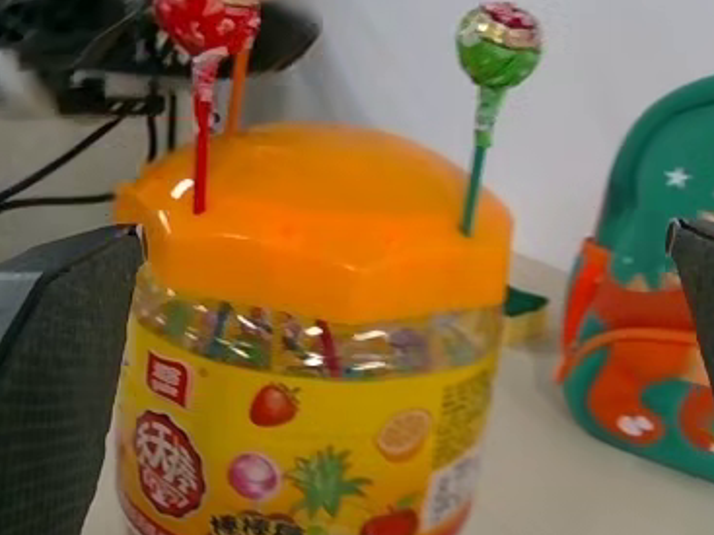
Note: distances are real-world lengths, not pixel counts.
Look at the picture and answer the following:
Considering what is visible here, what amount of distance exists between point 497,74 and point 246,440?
0.13 m

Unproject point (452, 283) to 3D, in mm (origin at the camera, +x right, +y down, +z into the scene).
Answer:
(29, 4, 237)

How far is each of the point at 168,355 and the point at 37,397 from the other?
0.566 feet

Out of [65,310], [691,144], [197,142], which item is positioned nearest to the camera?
[65,310]

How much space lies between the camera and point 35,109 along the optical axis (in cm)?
31.8

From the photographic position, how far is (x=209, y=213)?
0.23 meters

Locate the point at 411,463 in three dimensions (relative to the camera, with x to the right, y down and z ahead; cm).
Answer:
(1.8, 6.3, 25.3)

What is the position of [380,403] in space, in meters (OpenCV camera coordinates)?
(0.007, 0.042, 0.240)

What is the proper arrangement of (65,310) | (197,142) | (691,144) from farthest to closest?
(691,144)
(197,142)
(65,310)

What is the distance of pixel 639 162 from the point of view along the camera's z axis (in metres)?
0.49

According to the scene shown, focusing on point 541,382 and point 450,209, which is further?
point 541,382

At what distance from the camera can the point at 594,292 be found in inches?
20.51

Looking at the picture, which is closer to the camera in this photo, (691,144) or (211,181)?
(211,181)

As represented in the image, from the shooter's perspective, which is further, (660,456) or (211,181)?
(660,456)

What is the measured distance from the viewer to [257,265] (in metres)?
0.22

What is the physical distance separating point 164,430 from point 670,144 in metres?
0.37

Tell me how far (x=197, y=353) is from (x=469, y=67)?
11.8cm

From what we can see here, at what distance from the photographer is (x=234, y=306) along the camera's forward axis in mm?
231

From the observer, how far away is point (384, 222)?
0.23m

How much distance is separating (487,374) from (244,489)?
0.292 ft

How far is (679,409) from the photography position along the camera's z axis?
0.48m

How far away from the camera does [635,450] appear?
1.640 ft

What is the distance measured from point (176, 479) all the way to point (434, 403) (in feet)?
0.29
